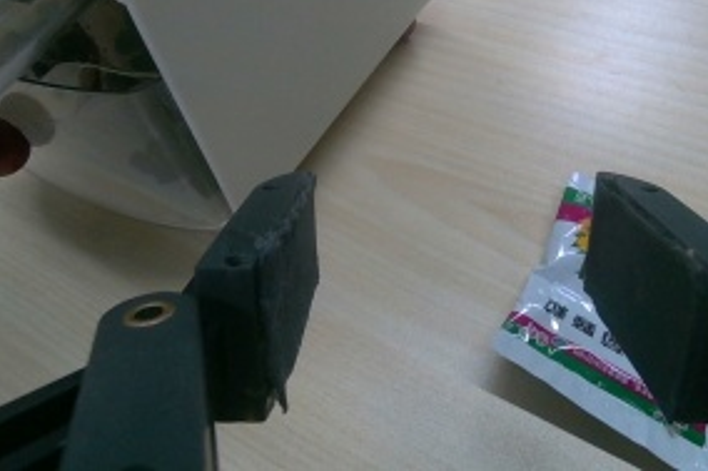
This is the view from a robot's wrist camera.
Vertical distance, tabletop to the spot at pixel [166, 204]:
31 millimetres
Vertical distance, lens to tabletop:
160 millimetres
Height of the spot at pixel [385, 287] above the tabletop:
0 millimetres
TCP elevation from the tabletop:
70 millimetres
